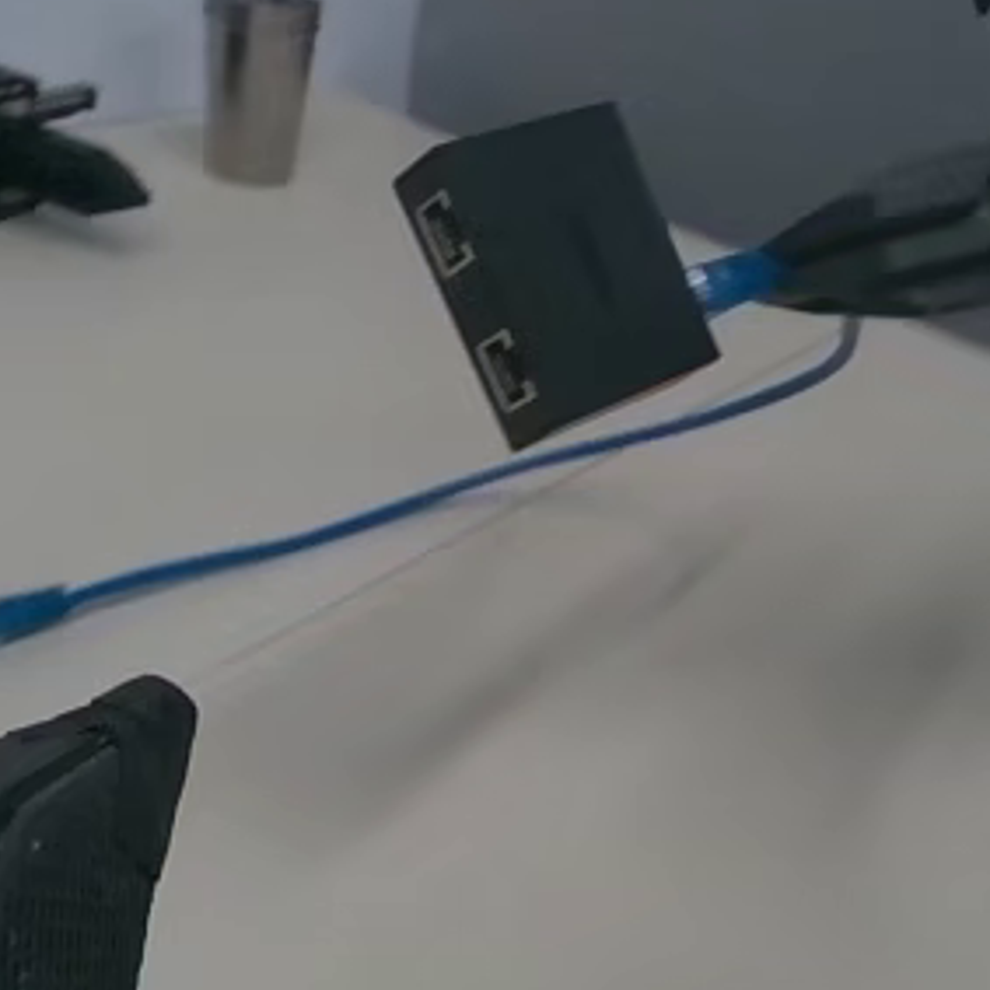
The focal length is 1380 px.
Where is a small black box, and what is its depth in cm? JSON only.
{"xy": [543, 232], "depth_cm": 28.4}
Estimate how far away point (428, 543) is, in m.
0.46
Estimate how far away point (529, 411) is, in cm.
27.7
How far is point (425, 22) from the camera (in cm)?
96.4
